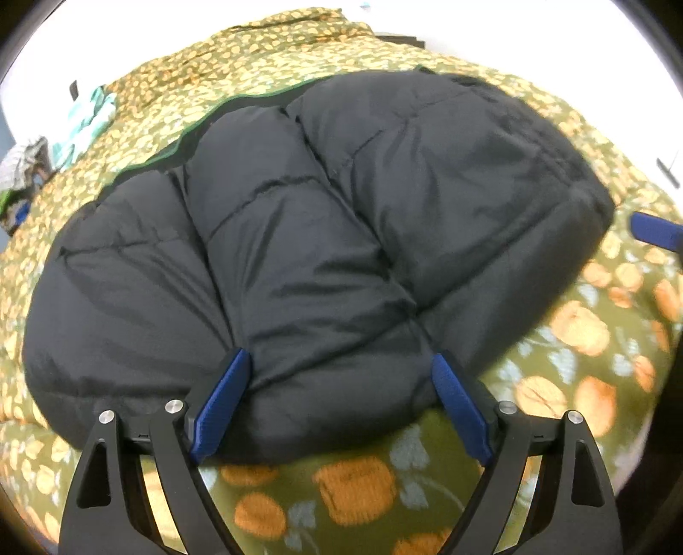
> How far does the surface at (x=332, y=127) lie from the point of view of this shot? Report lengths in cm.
14.2 cm.
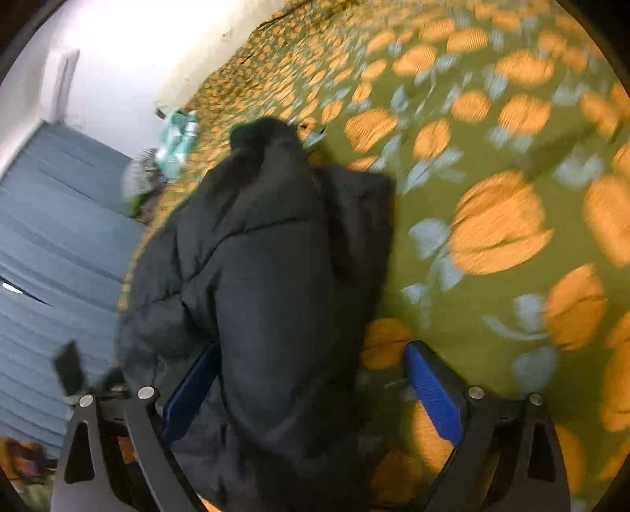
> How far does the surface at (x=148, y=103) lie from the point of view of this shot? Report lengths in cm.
130.8 cm.
